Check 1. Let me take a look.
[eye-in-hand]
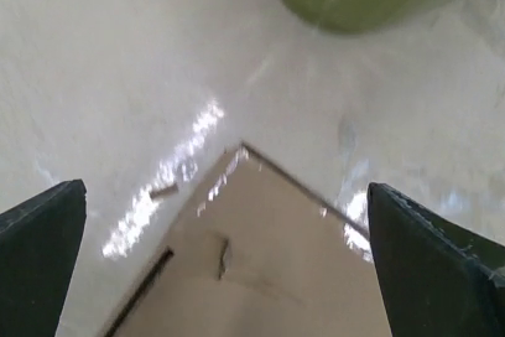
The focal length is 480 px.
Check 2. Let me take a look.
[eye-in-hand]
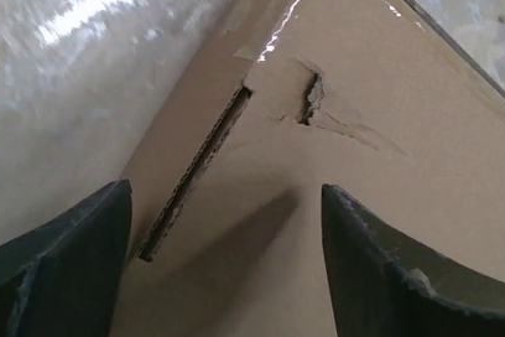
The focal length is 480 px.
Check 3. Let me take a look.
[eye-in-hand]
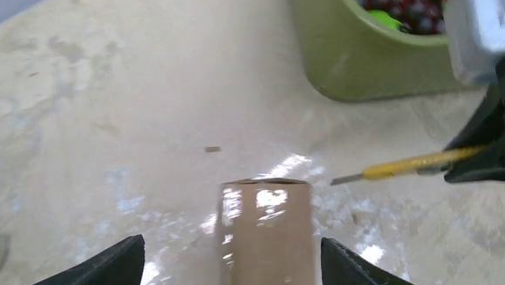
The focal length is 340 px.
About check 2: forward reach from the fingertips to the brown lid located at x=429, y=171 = 0.023 metres
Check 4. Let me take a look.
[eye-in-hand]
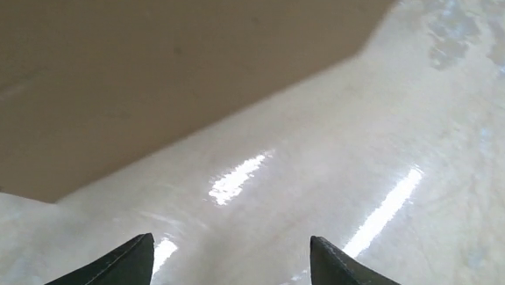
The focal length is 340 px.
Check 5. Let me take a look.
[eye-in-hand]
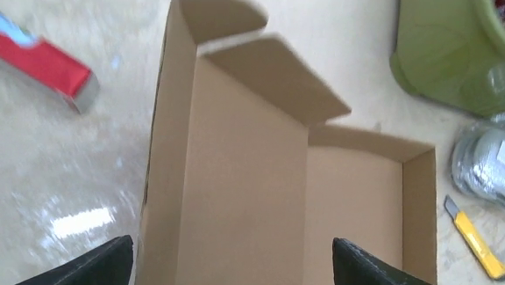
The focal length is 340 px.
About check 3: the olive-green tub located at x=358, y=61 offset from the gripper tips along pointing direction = 0.239 metres
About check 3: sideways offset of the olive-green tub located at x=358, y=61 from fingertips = Right 0.119 metres
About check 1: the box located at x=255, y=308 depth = 0.222 metres
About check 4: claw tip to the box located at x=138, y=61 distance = 0.087 metres
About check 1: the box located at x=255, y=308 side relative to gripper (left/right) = Right
